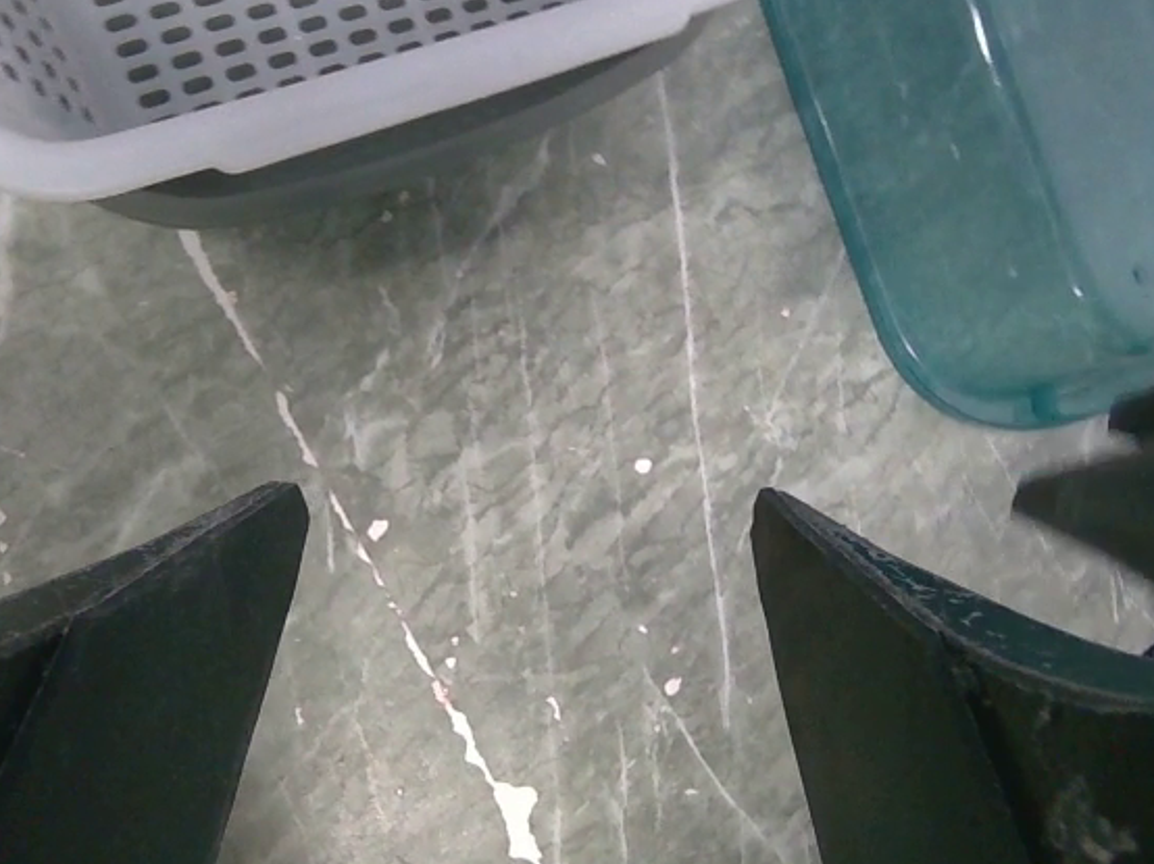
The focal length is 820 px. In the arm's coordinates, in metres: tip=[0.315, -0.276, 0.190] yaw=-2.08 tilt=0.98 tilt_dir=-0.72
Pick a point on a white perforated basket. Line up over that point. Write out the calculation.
White perforated basket: at (94, 51)
Spot straight below the gripper: (430, 491)
Gap right in the picture ≈ -0.123 m
Gap up in the picture ≈ 0.157 m
Picture right, in the arm's axes = (cos(yaw), sin(yaw)) = (cos(-2.08), sin(-2.08)) = (-0.487, -0.873)
Picture up, in the arm's axes = (-sin(yaw), cos(yaw)) = (0.873, -0.487)
Move = gap right * picture right + gap up * picture up = -0.123 * (-0.487, -0.873) + 0.157 * (0.873, -0.487) = (0.197, 0.031) m
Goal = tip + move = (0.315, -0.276) + (0.197, 0.031) = (0.512, -0.245) m
Length of the move = sqrt(0.197^2 + 0.031^2) = 0.199 m
Lined up before the move (within 0.02 m)? 0.199 >= 0.02, so no
